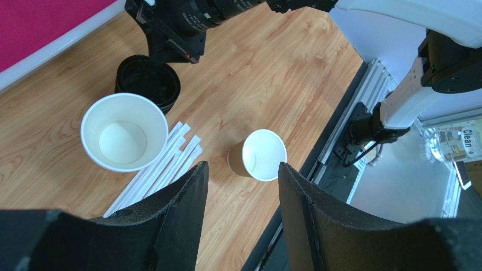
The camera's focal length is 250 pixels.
- Is the top cup at (124, 129) less than 20 inches away from the gripper tips or not? Return JSON.
- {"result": true}
- Along the gripper's pointing direction, how far is the fingertip plane from the red cloth at (35, 20) (inches)? Return JSON.
- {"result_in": 8.6}
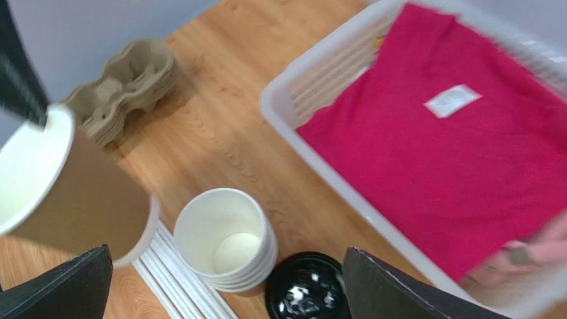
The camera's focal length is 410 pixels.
- Is the white plastic basket at (306, 87) less than 20 inches away from the gripper tips or not? Return JSON.
- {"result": true}
- Along the gripper's pointing direction, how far is the fingertip plane from the top black lid at (306, 300) (inches)? Return JSON.
- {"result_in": 4.4}
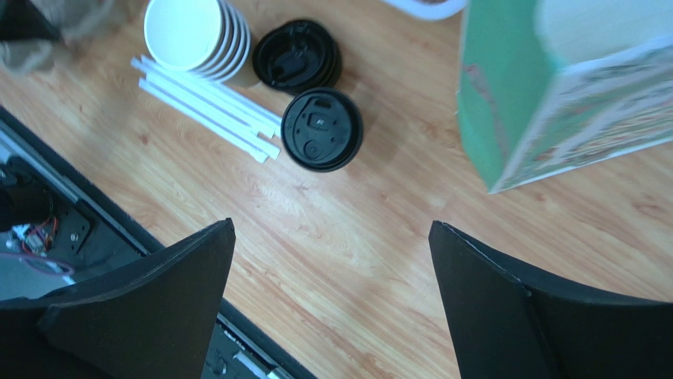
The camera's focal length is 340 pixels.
- Is the black plastic lid at (321, 127) less than 3.7 inches away from the gripper tips or not? Return JSON.
- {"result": false}
